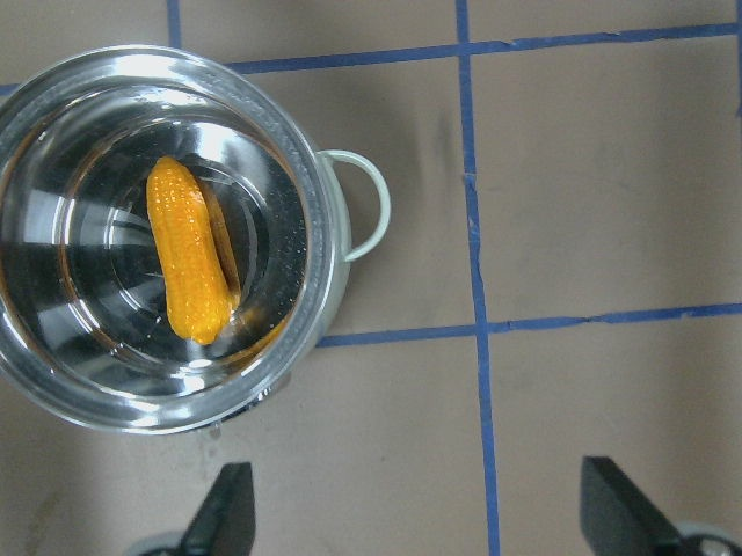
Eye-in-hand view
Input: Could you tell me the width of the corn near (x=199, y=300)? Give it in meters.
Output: approx. 0.039 meters
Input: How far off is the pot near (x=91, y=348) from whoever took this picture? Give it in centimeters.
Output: approx. 37.7 centimeters
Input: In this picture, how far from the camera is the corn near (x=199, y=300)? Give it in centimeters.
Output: approx. 37.7 centimeters
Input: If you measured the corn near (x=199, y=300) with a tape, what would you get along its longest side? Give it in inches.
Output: approx. 5.3 inches
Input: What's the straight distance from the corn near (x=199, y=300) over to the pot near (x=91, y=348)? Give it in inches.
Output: approx. 3.3 inches
